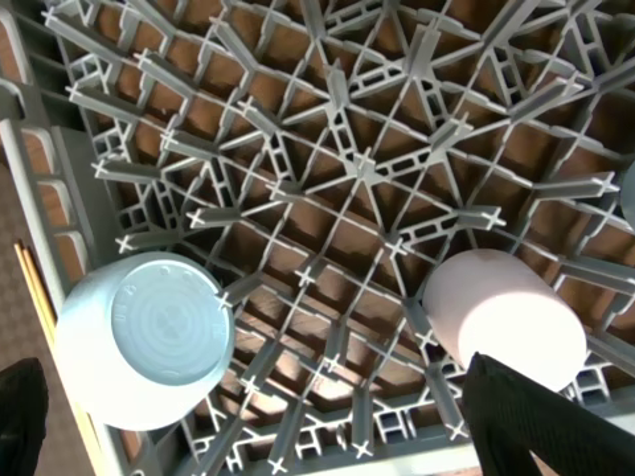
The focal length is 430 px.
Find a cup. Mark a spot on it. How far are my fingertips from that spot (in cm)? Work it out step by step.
Where the fingertips would meet: pixel (258, 393), depth ≈ 9.5 cm
Cup: pixel (499, 316), depth ≈ 21.1 cm
Forward = object depth − fingertip depth = 21.1 − 9.5 = 11.6 cm
Right of the fingertips ≈ 11.9 cm
Down from the fingertips ≈ 0.5 cm
Distance = √(forward² + right² + down²) = √(11.6² + 11.9² + 0.5²) = 16.6 cm
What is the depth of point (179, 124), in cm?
35.0
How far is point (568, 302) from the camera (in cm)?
29.7
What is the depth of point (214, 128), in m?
0.349
